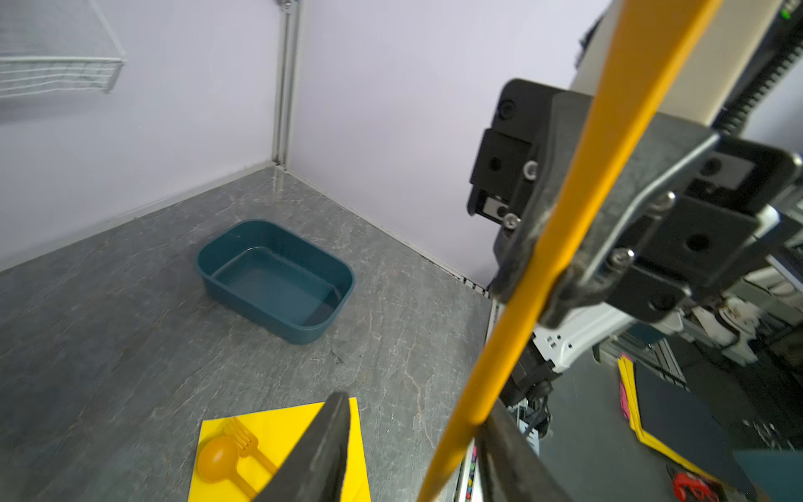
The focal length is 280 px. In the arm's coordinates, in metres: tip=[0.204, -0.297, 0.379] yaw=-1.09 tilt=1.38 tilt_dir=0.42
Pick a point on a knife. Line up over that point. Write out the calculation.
Knife: at (565, 226)
Going straight down, the gripper lands: below the image
Offset right in the image ≈ 0.007 m
Offset up in the image ≈ 0.002 m
Image right, in the arm's axes = (cos(yaw), sin(yaw)) = (cos(-1.09), sin(-1.09)) = (0.462, -0.887)
Image up, in the arm's axes = (-sin(yaw), cos(yaw)) = (0.887, 0.462)
Move = offset right × image right + offset up × image up = 0.007 × (0.462, -0.887) + 0.002 × (0.887, 0.462) = (0.005, -0.005) m
New position = tip + move = (0.204, -0.297) + (0.005, -0.005) = (0.209, -0.302) m
Distance to move = √(0.005² + (-0.005)²) = 0.007 m
Already lined up (within 0.02 m)? 0.007 < 0.02, so yes
